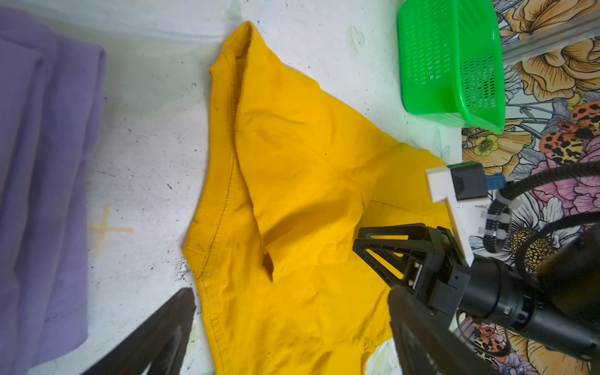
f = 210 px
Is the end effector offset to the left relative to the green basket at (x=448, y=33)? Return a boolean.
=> True
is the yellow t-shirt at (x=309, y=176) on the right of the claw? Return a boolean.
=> True
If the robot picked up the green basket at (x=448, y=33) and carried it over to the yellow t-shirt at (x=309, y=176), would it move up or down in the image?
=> Down.
